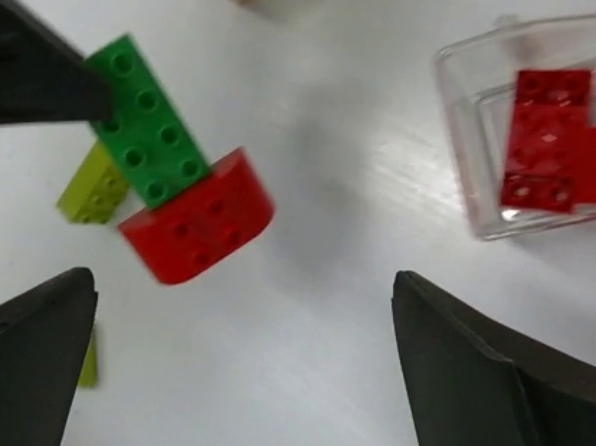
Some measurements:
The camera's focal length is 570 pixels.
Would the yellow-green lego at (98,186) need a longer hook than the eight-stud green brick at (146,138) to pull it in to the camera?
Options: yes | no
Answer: yes
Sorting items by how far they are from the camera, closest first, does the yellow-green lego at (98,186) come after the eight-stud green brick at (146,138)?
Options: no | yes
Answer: yes
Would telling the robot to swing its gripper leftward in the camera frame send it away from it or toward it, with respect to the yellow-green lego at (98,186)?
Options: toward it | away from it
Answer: toward it
